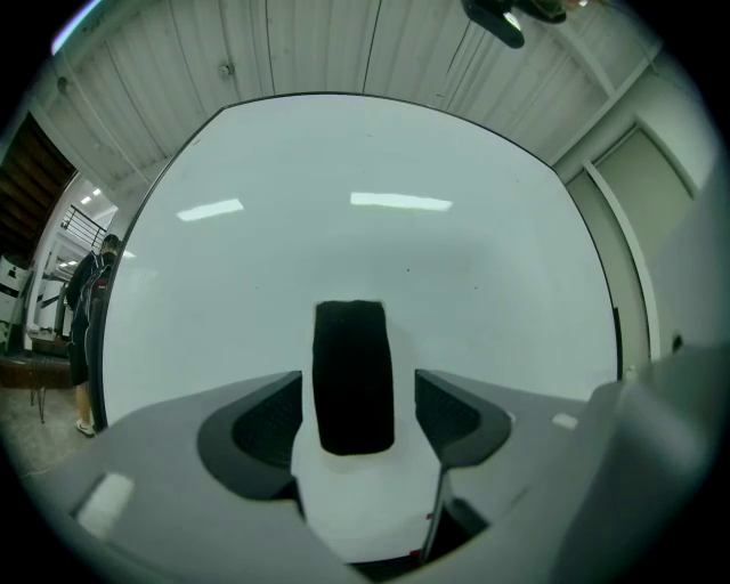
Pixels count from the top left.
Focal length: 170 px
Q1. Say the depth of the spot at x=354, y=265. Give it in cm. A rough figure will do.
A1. 15 cm

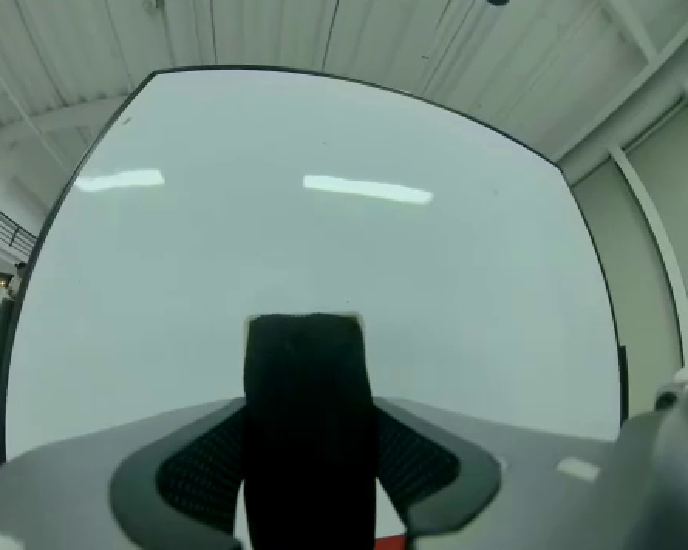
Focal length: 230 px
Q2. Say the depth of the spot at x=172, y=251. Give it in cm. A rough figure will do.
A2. 21 cm

